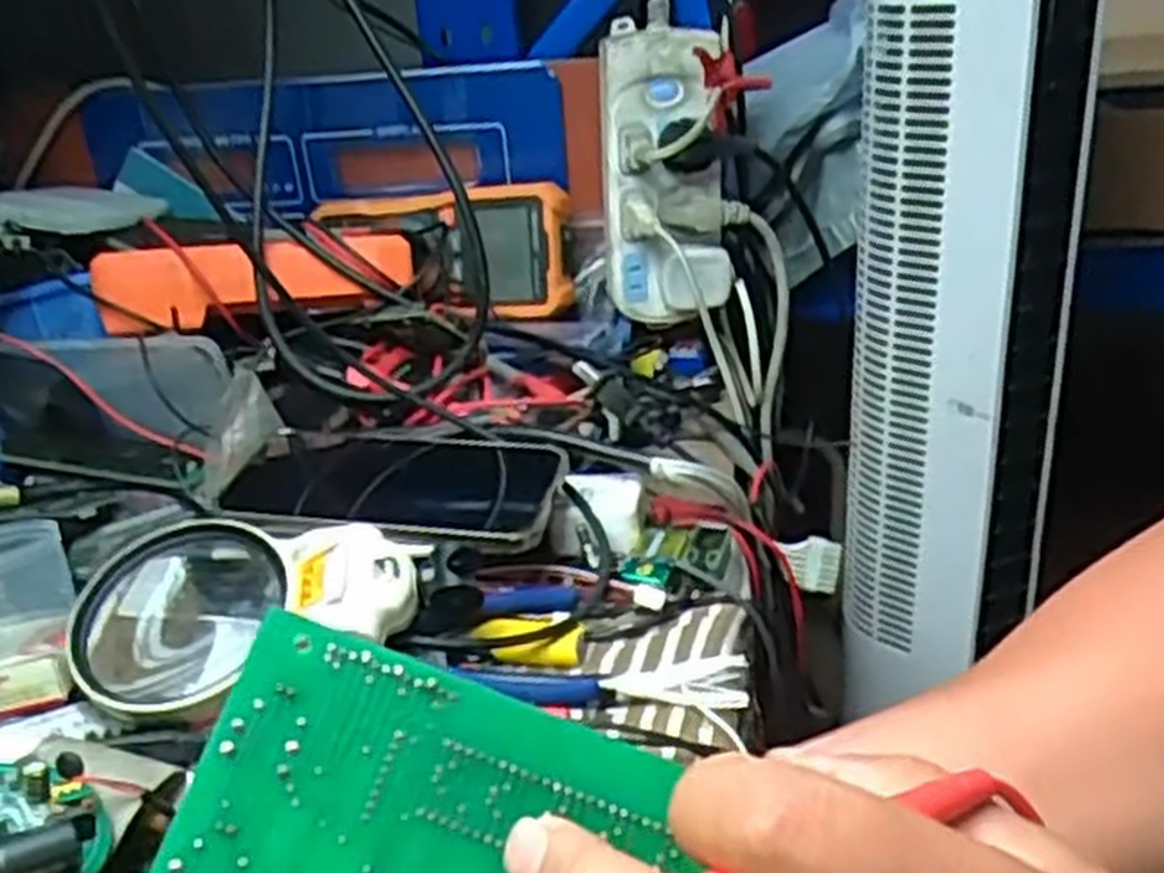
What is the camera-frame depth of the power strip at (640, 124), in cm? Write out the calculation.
Edges: (661, 26), (671, 324)
True size across the line of sight ≈ 19.1 cm
Size in the image = √((671 - 661)² + (324 - 26)²) = 298 px
Focal length ≈ 1130 px
Distance from the camera = focal length × true size / size in the image = 1130 × 19.1 / 298 = 72.4 cm
